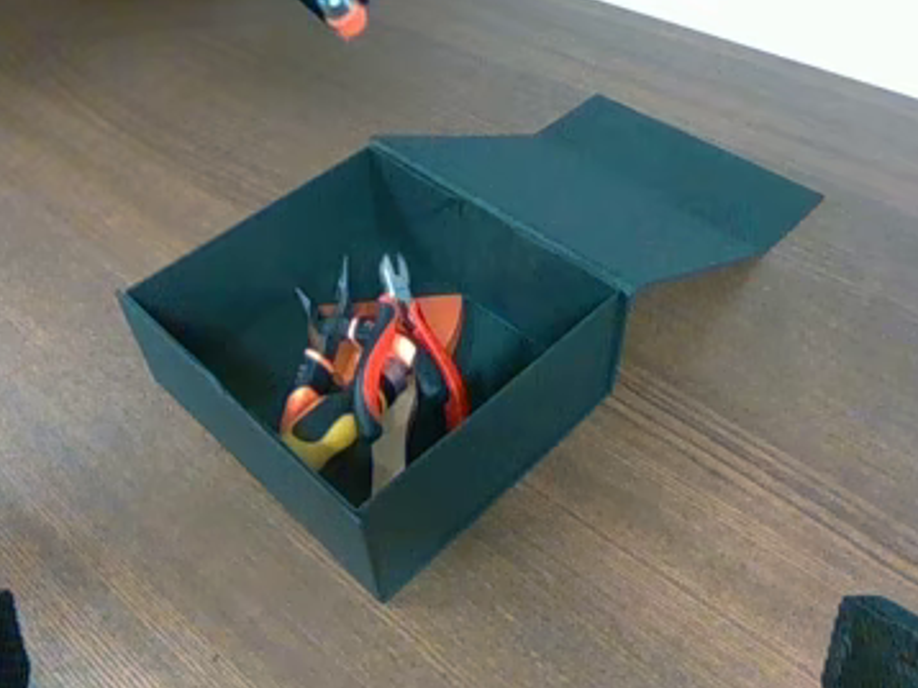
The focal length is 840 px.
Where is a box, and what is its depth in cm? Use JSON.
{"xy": [542, 222], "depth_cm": 47.0}
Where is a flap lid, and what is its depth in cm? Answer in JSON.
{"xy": [655, 206], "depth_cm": 57.4}
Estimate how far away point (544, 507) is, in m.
0.433
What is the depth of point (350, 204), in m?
0.534
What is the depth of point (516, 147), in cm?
60.7
